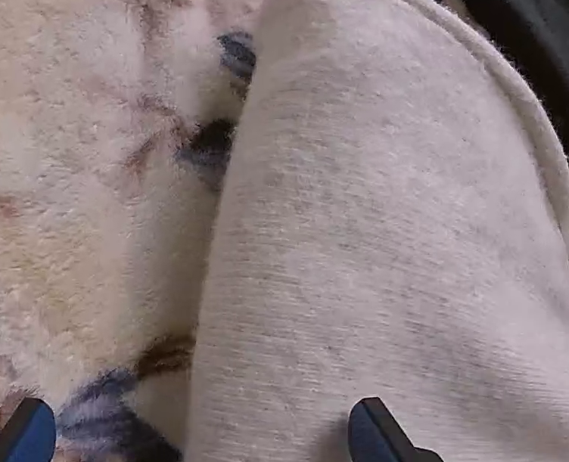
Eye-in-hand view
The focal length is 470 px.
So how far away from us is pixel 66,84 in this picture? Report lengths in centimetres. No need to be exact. 14cm.
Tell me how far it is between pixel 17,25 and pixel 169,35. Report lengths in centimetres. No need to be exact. ~6cm
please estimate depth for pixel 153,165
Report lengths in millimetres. The camera is 156mm from pixel 153,165.
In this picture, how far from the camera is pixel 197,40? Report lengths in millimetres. Pixel 197,40 sits about 174mm away.
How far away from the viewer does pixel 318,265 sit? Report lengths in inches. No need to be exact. 5in from the camera.
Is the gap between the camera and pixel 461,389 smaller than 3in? Nope
